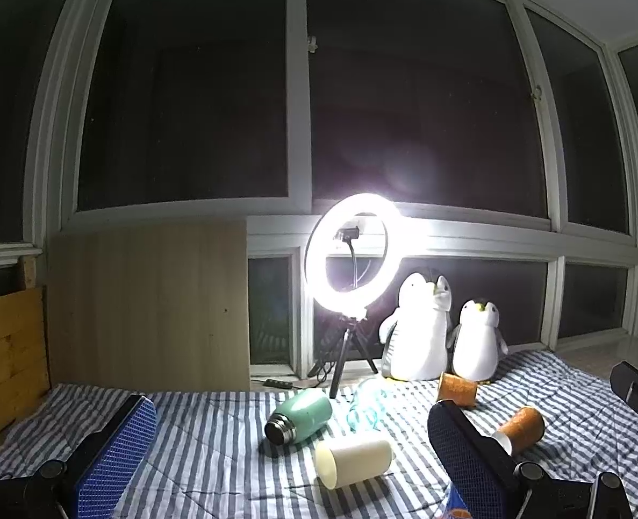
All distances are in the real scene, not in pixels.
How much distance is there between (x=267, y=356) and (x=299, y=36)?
917mm

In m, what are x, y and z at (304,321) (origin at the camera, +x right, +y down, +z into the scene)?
(-0.036, 0.159, 0.836)

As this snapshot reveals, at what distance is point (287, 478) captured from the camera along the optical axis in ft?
1.359

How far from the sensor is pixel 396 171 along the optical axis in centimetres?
89.8

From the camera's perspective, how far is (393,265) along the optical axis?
78.7 centimetres

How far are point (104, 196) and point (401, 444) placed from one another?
92.3 cm

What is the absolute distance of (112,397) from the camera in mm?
605

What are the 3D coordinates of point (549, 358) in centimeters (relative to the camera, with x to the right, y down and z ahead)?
(65.6, 25.0, 73.6)

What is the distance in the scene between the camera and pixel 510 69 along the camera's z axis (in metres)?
0.957

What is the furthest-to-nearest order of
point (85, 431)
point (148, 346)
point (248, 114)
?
point (248, 114) → point (148, 346) → point (85, 431)

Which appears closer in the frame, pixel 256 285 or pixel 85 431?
pixel 85 431

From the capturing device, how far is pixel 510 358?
805mm

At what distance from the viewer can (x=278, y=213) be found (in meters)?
0.808

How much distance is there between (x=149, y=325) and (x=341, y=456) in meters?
0.544

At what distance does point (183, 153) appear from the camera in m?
0.786

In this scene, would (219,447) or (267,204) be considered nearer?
(219,447)

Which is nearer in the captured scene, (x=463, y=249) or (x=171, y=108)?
(x=171, y=108)

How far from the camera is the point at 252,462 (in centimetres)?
44.8

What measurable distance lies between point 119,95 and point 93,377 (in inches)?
30.98

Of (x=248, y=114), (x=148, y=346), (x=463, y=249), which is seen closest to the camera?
(x=148, y=346)

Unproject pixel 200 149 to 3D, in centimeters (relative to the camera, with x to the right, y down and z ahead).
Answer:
(-29.9, -29.4, 79.2)

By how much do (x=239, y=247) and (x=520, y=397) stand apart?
2.456 feet

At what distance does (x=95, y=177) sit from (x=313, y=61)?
0.696m
